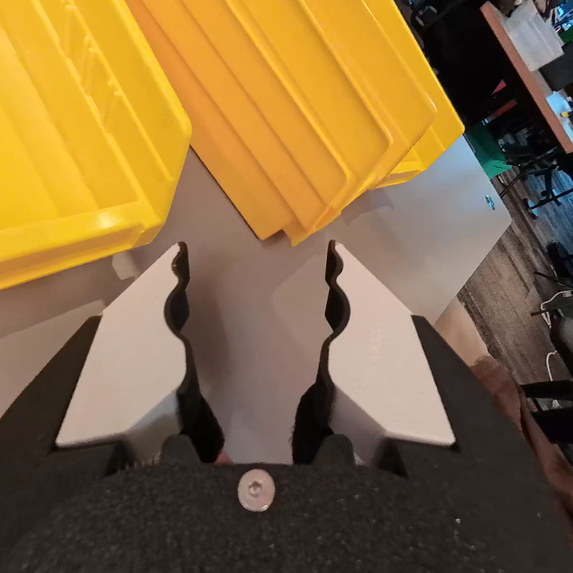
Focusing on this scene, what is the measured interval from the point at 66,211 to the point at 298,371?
19.1 cm

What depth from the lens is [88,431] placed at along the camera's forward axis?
5.9 centimetres

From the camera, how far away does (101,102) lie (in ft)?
0.465

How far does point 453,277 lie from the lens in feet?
1.475

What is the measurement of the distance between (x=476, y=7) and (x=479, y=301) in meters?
1.610

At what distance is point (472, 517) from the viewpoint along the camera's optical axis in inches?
2.13

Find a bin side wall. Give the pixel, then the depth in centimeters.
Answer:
[291, 89], 17.3 centimeters

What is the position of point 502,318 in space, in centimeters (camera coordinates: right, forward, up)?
(137.7, 212.4, -19.3)

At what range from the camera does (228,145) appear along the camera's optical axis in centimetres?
21.9

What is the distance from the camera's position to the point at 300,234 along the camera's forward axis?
0.227 metres

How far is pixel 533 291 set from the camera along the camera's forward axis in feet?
8.630

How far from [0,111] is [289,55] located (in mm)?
173

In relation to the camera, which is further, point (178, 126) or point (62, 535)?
point (178, 126)

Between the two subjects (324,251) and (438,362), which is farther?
(324,251)

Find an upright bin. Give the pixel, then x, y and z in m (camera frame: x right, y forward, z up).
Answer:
(26, 133), at (-0.159, 0.170, 0.094)

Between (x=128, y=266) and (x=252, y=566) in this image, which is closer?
(x=252, y=566)

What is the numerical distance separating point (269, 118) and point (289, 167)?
0.032 meters

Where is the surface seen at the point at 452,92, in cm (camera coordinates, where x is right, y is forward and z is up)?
(94.6, 182.5, 113.4)

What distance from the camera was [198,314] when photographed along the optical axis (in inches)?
8.02
